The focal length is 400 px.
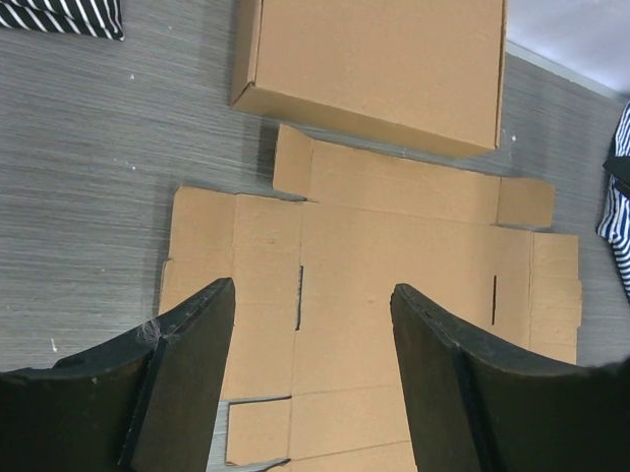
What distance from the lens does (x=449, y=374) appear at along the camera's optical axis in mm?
84

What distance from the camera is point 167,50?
12.84 inches

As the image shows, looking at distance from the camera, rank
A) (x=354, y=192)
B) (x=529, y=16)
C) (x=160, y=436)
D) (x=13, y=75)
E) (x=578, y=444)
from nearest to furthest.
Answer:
(x=578, y=444)
(x=160, y=436)
(x=13, y=75)
(x=354, y=192)
(x=529, y=16)

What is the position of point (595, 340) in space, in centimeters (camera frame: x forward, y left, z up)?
(56.6, -40.5, -15.0)

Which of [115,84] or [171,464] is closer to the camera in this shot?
[171,464]

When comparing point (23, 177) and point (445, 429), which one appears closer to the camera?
point (445, 429)

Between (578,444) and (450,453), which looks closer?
(578,444)

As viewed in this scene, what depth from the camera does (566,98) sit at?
545 millimetres

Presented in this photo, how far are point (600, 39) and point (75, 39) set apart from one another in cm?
58.6

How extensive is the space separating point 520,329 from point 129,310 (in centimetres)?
44.9

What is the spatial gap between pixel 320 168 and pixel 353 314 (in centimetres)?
14.8

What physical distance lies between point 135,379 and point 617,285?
0.71m

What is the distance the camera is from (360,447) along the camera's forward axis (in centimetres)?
39.8

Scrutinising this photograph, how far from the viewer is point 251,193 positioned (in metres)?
0.35

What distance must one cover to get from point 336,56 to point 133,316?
0.868 ft

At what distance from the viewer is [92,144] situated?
0.30 m

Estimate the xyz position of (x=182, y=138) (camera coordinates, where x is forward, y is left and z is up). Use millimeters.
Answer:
(331, 110, 81)

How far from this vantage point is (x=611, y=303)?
1.913 feet

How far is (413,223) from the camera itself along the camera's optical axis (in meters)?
0.43

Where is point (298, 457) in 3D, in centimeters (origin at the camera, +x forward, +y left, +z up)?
(36.9, 1.5, -20.7)

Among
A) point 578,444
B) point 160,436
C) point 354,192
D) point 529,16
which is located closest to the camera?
point 578,444

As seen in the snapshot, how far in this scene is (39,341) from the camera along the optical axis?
0.28 meters

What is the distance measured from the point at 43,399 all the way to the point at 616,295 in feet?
2.39
